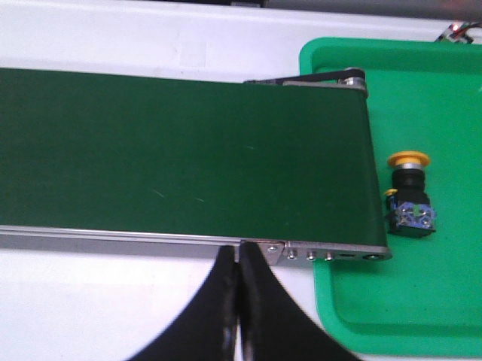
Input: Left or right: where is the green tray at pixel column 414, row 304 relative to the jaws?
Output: right
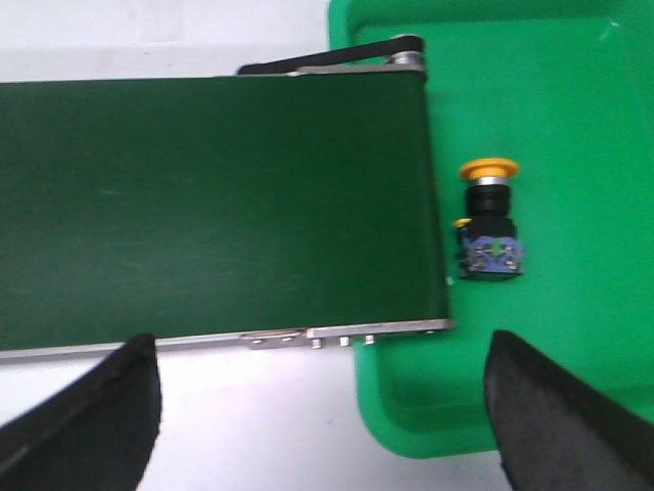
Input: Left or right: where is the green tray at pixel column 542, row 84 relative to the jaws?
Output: right
